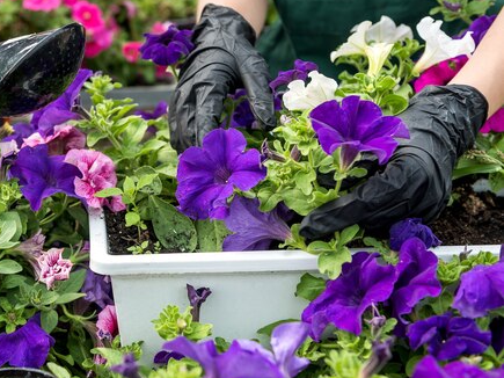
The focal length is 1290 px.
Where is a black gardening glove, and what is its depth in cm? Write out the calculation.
Location: (411, 166)
Endpoints: (307, 238), (481, 94)
Span in the image = √((481 - 307)² + (238 - 94)²) = 226 px
Real span ≈ 18.7 cm
Distance from the camera = focal length × real span / span in the image = 1290 × 18.7 / 226 = 106.7 cm
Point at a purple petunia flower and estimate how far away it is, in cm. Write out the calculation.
Location: (356, 129)
Endpoints: (311, 118), (407, 137)
Span in the image = √((407 - 311)² + (137 - 118)²) = 98 px
Real span ≈ 7.8 cm
Distance from the camera = focal length × real span / span in the image = 1290 × 7.8 / 98 = 102.7 cm
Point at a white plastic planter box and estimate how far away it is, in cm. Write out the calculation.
Location: (218, 271)
Endpoints: (114, 289), (496, 251)
Span in the image = √((496 - 114)² + (289 - 251)²) = 384 px
Real span ≈ 31.6 cm
Distance from the camera = focal length × real span / span in the image = 1290 × 31.6 / 384 = 106.2 cm
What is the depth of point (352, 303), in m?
1.024
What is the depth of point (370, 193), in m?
1.043
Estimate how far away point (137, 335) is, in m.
1.085
